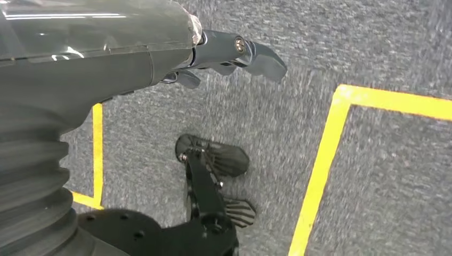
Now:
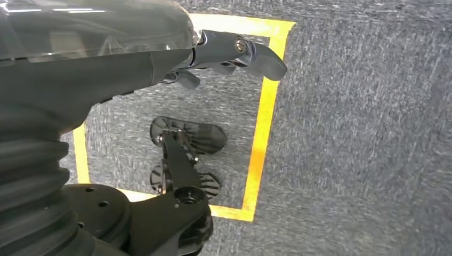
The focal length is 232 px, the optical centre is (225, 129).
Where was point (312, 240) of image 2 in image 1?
out of view
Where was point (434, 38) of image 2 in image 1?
out of view
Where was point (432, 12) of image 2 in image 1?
out of view
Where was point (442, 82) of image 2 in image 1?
out of view
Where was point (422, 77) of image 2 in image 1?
out of view
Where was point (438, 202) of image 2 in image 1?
out of view
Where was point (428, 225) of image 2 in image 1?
out of view
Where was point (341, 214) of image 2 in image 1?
out of view
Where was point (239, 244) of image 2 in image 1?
out of view
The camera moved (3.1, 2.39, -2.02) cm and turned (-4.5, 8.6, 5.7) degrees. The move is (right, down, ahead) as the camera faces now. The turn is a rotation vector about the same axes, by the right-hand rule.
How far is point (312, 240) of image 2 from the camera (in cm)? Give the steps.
Same point in image 1: out of view, so can't triangulate
Depth by eye ≈ 75.2 cm
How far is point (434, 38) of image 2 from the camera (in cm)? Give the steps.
Same point in image 1: out of view, so can't triangulate
Depth by eye ≈ 52.9 cm
